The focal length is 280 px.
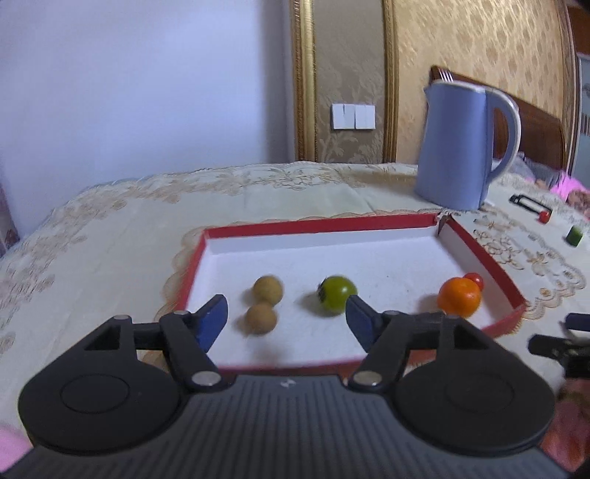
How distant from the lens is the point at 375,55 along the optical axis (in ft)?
2.578

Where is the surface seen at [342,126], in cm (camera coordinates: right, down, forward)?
(18.5, -36.3, 87.6)

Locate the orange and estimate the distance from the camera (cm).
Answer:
(459, 297), 20.3 cm

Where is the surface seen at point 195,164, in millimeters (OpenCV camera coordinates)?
(-315, -234, 887)

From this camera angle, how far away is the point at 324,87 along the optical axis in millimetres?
803

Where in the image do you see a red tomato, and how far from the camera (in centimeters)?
[474, 279], 22.9 centimeters

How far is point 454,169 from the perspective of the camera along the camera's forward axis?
0.405 metres

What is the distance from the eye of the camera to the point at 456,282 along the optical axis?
21.5 centimetres

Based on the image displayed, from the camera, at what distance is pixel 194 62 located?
73.0 centimetres

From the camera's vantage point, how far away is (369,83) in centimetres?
83.1

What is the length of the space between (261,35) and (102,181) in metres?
0.744

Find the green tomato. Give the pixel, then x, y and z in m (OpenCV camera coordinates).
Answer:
(336, 300), at (0.041, 0.057, 0.223)

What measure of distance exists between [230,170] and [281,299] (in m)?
0.459

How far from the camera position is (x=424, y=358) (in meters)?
0.169

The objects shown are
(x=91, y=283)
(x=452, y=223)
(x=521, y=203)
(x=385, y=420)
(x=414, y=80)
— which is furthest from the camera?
(x=414, y=80)

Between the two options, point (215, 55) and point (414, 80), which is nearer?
point (215, 55)

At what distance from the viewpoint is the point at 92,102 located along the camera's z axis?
67.4 centimetres

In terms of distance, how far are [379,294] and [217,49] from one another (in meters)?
0.873

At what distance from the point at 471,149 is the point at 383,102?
600 mm

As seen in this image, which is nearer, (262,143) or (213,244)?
(213,244)
